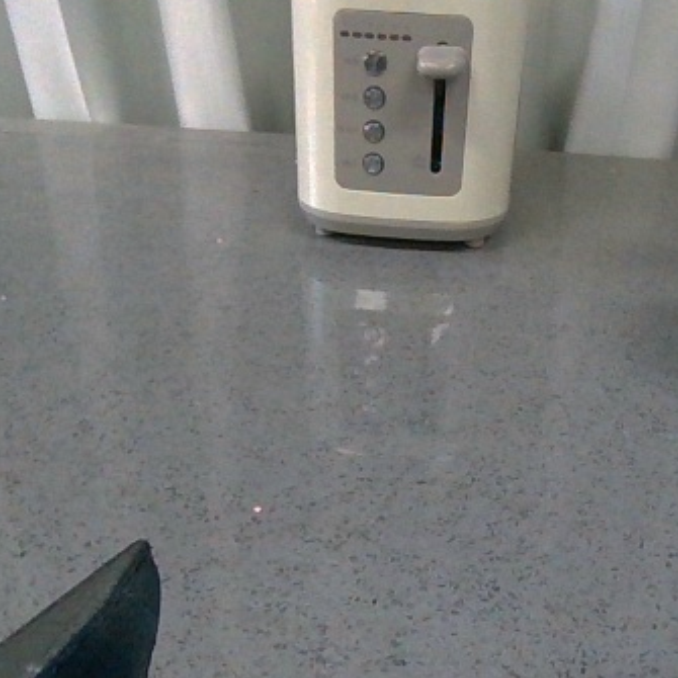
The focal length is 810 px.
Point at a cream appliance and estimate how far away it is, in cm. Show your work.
Location: (405, 21)
Endpoints: (295, 79), (519, 93)
Size in the image = sqrt((519 - 295)^2 + (93 - 79)^2) = 224 px
Real size: about 14.3 cm
Depth = focal length * real size / size in the image = 810 * 14.3 / 224 = 51.7 cm
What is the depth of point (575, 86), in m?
0.778
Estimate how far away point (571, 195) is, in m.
0.707
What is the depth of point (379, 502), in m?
0.339
